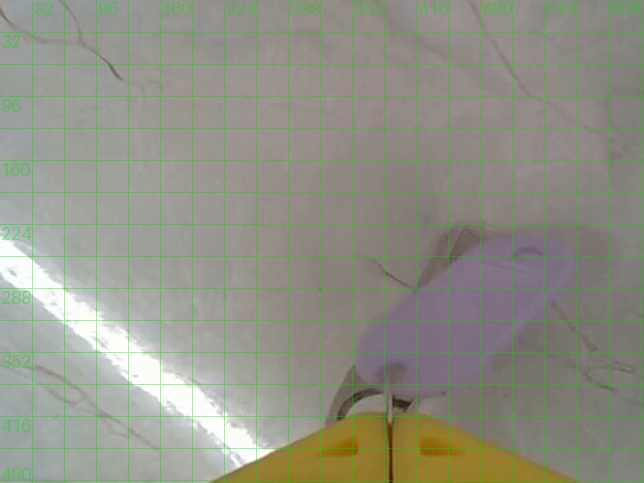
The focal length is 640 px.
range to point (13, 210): 14.4 centimeters.
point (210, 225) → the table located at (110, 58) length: 4.2 centimeters.
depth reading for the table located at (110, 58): 14.0 centimeters.
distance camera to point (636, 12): 13.1 centimeters.
